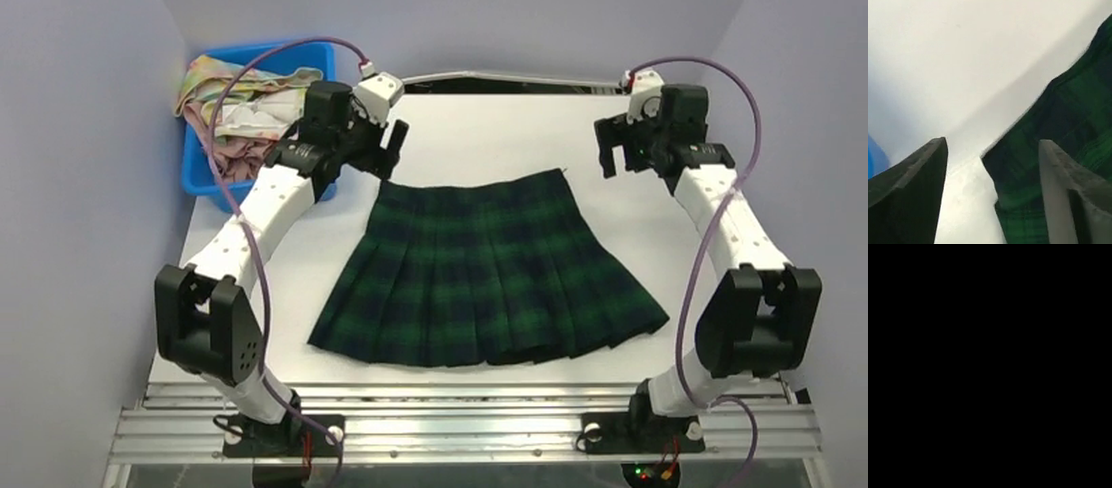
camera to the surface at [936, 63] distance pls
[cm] 39.3 centimetres
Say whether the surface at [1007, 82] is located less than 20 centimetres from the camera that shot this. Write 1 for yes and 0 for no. 0
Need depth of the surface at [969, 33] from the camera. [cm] 39.2 centimetres
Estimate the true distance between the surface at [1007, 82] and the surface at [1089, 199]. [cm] 30.9 centimetres
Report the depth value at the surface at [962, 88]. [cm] 38.5 centimetres
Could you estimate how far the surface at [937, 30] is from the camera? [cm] 39.8 centimetres
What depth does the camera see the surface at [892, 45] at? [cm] 40.3 centimetres
